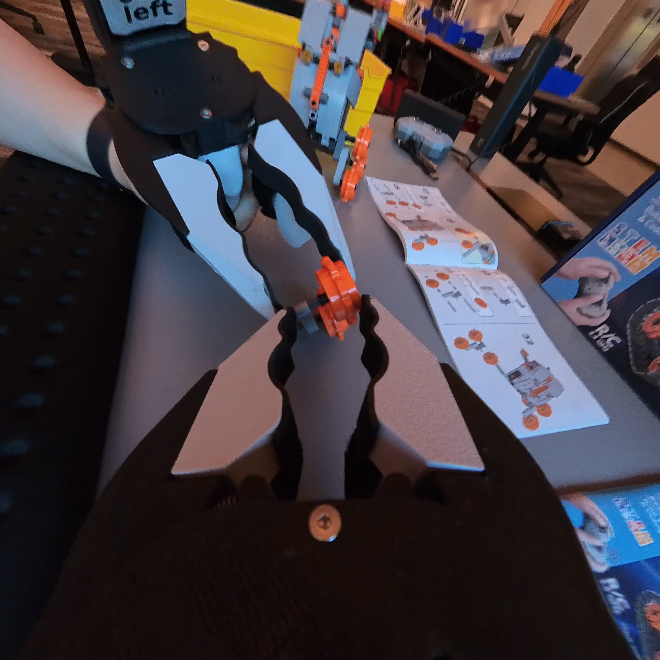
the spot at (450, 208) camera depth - 40 cm
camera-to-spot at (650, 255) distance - 24 cm
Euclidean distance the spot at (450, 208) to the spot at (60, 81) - 42 cm
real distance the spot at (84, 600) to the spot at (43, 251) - 22 cm
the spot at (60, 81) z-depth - 20 cm
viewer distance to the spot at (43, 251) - 18 cm
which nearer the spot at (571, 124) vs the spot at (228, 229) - The spot at (228, 229)
